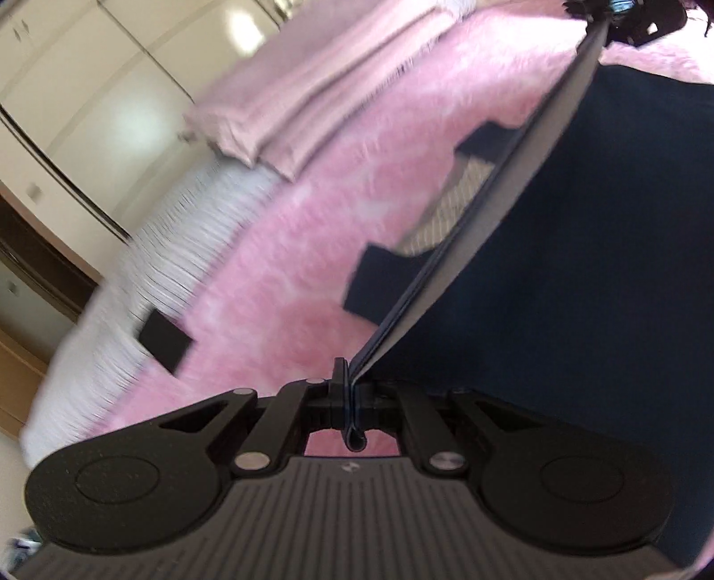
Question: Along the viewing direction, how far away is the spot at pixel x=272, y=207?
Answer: approximately 0.661 meters

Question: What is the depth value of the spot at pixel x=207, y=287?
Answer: approximately 0.623 meters

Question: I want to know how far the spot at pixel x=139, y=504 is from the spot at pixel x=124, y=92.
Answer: approximately 1.880 meters

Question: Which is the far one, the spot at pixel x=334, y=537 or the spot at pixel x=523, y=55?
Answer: the spot at pixel x=523, y=55

